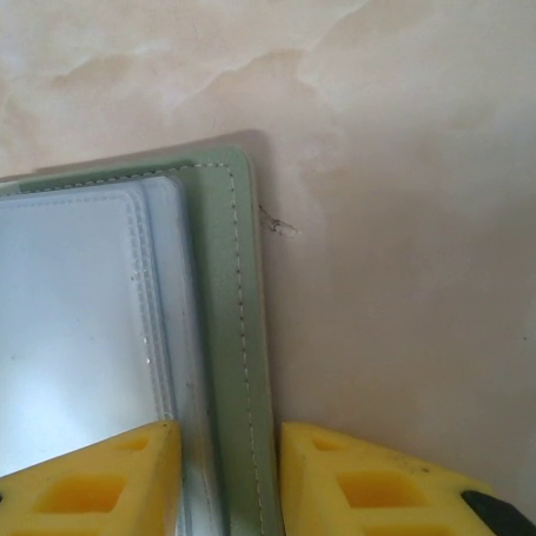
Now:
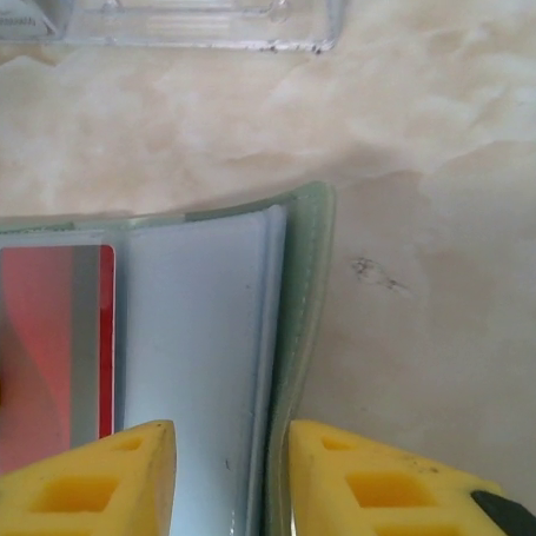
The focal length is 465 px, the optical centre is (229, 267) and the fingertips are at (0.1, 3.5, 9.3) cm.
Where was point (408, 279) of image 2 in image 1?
[295, 214]
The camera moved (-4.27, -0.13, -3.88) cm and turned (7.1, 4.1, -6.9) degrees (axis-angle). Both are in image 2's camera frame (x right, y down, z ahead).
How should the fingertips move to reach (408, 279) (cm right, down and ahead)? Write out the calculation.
Match in image 1: (295, 214)
Lens distortion: small
Corrected for the turn = (295, 214) rotated by (-7.1, -4.1, 6.9) degrees = (263, 278)
Shift in x = 263 - 408 = -145 px
Pixels from centre = 263 - 229 = 34 px
Depth = (focal length * move right - pixels from centre * move ahead) / shift = (465 * (-4.27) - 34 * (-3.88)) / (-145) = (-1985.55 - (-131.92)) / (-145) = -1853.63 / (-145) = 12.8 cm
Right of the camera = (x - centre x) * depth / focal length = (408 - 229) * 12.8 / 465 = 4.9 cm
Down from the camera = (y - centre y) * depth / focal length = (279 - 267) * 12.8 / 465 = 0.3 cm
From the fingertips = (right, down, depth) - fingertips = (4.9, 0.3, 12.8) - (0.1, 3.5, 9.3) = (4.8, -3.2, 3.5) cm
Would closing now pinch that exact spot? no
